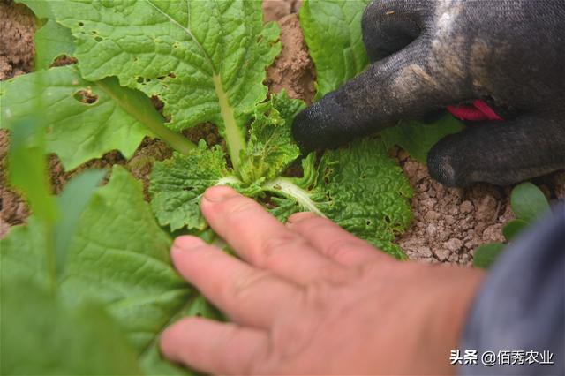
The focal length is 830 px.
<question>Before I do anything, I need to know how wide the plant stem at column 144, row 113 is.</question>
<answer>0.011 metres.</answer>
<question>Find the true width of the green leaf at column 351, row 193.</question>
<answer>0.050 metres.</answer>
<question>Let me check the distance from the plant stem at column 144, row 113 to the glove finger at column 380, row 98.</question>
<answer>0.128 metres.</answer>
